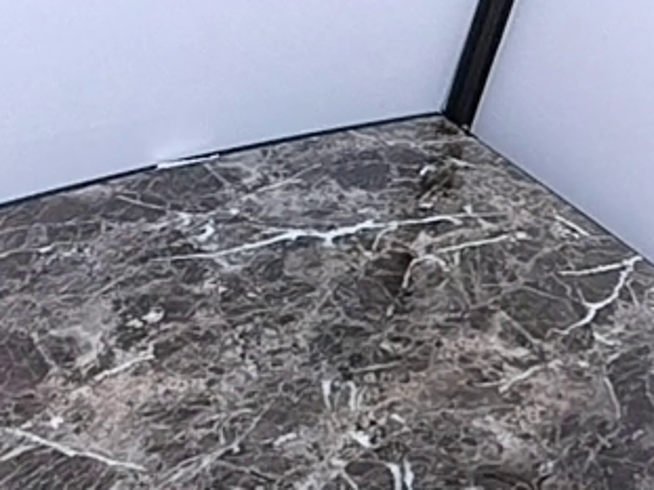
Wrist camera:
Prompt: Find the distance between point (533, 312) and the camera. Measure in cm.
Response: ~55.8 centimetres

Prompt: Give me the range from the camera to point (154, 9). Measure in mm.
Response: ~578 millimetres

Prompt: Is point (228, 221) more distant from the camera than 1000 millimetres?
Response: no

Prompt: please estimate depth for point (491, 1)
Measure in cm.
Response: ~80.8 centimetres

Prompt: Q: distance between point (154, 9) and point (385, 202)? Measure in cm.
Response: ~26.7 centimetres

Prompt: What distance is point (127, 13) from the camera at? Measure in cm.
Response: ~56.4 centimetres

